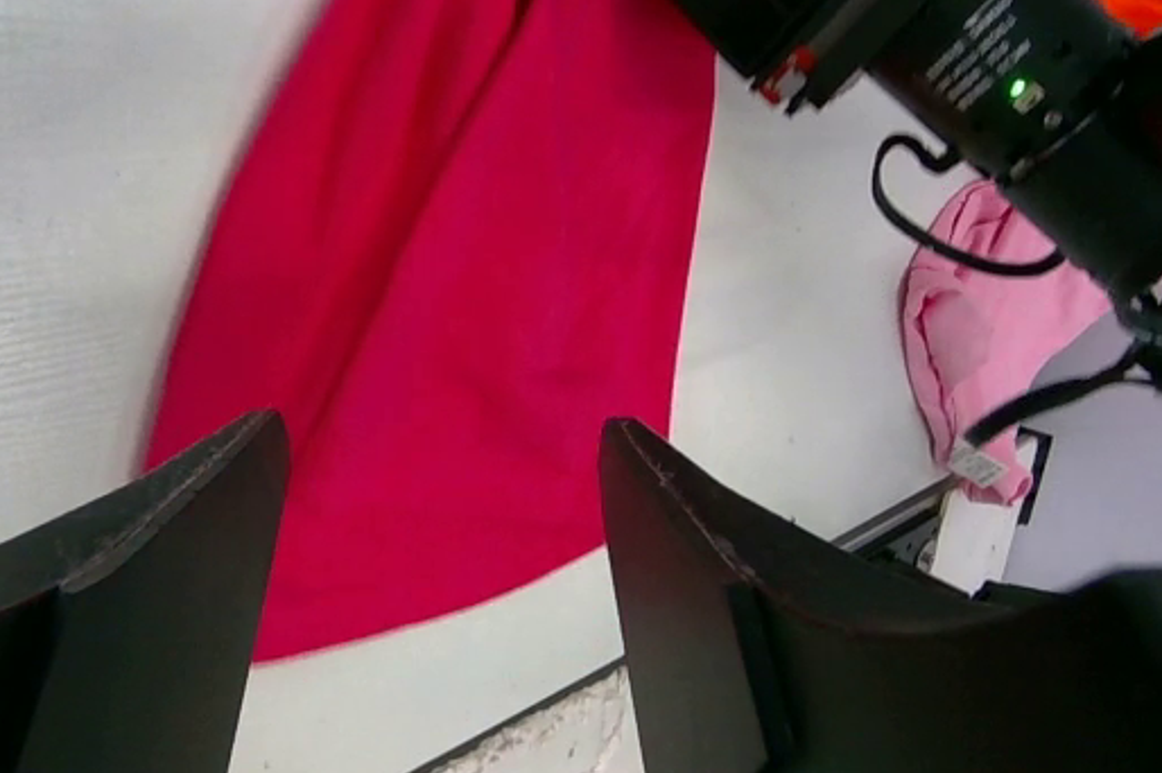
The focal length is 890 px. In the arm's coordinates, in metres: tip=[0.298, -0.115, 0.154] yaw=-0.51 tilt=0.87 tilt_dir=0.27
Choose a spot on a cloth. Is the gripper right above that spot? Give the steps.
Cloth: at (446, 261)
Where the gripper would land: (145, 275)
Error right in the image ≈ 0.102 m
Error up in the image ≈ -0.010 m
Image right, in the arm's axes = (cos(yaw), sin(yaw)) = (cos(-0.51), sin(-0.51)) = (0.873, -0.488)
Image up, in the arm's axes = (-sin(yaw), cos(yaw)) = (0.488, 0.873)
Move = error right × image right + error up × image up = 0.102 × (0.873, -0.488) + (-0.010) × (0.488, 0.873) = (0.084, -0.059) m
New position = tip + move = (0.298, -0.115) + (0.084, -0.059) = (0.382, -0.174) m
Length of the move = √(0.084² + (-0.059)²) = 0.103 m
Lined up (within 0.02 m)? 0.103 ≥ 0.02, so no
